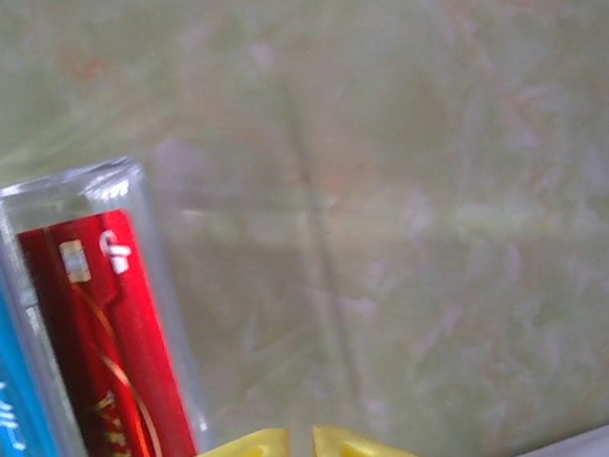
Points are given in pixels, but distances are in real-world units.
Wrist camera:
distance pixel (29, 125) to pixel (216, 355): 3.9 inches
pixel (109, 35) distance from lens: 6.6 inches
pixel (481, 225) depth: 8.0 inches
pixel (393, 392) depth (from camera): 7.8 inches
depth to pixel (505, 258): 8.1 inches
